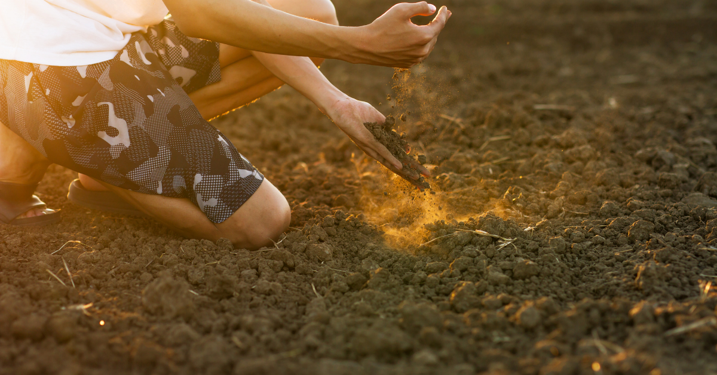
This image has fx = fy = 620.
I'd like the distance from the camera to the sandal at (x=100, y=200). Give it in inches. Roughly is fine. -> 40 inches
